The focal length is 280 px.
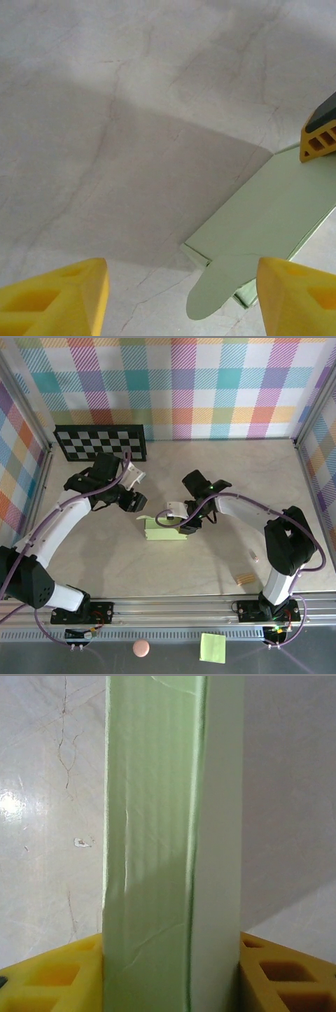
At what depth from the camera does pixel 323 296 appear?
6.8cm

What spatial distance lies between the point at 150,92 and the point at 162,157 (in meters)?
0.074

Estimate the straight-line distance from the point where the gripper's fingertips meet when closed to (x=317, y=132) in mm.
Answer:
157

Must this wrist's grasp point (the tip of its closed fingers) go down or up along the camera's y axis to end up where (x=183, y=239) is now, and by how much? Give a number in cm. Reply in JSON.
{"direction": "down", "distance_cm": 3.8}

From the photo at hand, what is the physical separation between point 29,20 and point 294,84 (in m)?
0.314

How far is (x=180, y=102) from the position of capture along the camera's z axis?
1.011ft

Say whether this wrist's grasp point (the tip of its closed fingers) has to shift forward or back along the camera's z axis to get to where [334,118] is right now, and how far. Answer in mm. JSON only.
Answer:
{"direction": "forward", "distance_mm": 80}

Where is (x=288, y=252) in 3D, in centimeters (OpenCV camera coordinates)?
(6.8, 4.8, 15.2)

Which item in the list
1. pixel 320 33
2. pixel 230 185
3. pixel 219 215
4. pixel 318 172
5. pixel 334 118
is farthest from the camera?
pixel 320 33

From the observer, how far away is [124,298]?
0.267 m

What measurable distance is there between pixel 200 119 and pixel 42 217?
193mm

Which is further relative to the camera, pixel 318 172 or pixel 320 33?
pixel 320 33

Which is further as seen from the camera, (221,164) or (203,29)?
(203,29)

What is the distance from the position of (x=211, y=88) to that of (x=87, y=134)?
14.7 centimetres

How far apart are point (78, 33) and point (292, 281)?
1.087ft

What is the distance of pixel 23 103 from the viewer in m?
0.294

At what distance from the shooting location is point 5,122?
289 mm

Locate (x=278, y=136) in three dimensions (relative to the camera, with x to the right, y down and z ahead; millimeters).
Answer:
(128, -36, 311)

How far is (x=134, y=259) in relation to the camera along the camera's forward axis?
275 mm

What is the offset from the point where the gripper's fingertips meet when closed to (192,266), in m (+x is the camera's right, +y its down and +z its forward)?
(0.020, 0.065, 0.185)

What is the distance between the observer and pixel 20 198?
276 millimetres

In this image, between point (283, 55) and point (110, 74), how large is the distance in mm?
211

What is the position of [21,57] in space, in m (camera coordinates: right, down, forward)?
(-0.159, -0.119, 0.303)

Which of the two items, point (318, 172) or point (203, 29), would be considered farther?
point (203, 29)

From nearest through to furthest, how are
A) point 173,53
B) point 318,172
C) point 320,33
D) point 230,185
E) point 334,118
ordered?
point 334,118
point 318,172
point 230,185
point 173,53
point 320,33

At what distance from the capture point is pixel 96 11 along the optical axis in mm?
320

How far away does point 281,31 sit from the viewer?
336 millimetres
